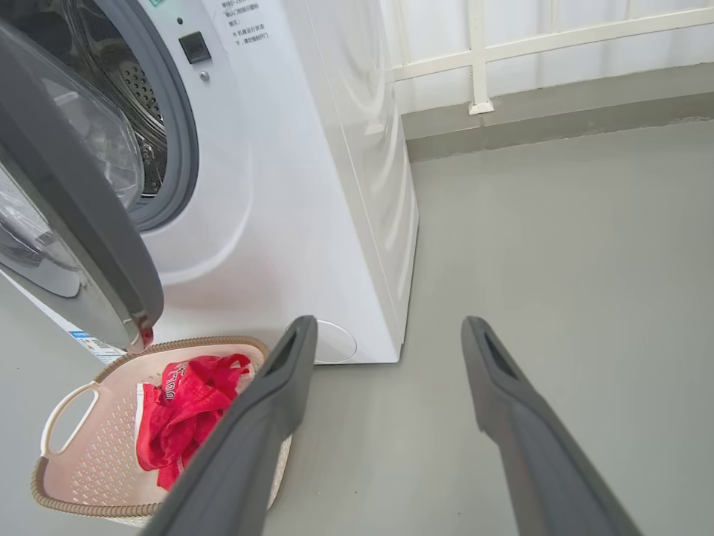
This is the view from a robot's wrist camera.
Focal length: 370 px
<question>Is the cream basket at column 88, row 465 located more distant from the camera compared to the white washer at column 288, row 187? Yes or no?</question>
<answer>Yes</answer>
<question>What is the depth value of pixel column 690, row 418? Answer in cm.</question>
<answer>Close to 37.9 centimeters.</answer>
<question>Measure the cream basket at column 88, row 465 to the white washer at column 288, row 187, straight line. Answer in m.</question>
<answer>It's about 0.453 meters.</answer>
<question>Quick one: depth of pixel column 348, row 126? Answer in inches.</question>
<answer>Depth: 15.7 inches.</answer>
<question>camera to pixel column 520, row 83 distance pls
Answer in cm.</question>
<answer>It's roughly 117.8 centimeters from the lens.</answer>
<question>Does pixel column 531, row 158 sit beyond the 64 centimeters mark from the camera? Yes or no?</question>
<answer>Yes</answer>
